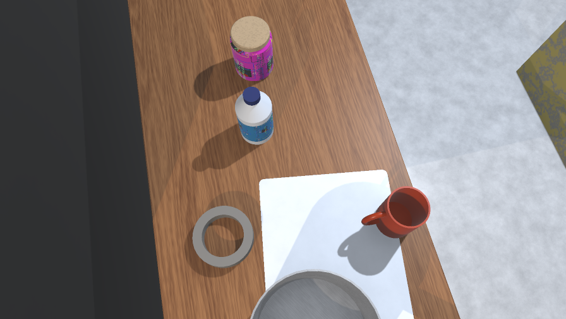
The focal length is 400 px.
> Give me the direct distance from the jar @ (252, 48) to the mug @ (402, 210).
41.6 centimetres
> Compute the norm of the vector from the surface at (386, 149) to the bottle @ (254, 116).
27.9 centimetres
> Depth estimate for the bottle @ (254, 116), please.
70.0 centimetres
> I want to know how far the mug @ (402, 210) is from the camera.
74.5 centimetres
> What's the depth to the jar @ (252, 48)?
74.5 centimetres
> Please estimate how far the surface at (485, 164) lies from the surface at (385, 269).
117.1 centimetres
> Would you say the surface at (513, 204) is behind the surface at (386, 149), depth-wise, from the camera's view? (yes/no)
yes
